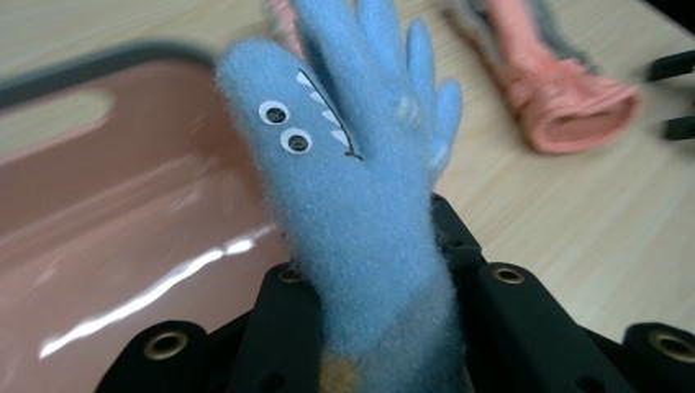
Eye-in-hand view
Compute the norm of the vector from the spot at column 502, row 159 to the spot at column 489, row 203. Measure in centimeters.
4.7
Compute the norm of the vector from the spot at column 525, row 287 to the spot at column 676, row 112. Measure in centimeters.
44.9
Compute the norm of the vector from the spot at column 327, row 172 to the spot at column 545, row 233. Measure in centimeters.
24.9
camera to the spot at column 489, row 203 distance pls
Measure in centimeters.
27.1
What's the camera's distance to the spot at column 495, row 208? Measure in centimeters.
27.0
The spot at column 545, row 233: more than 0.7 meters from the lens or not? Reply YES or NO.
NO
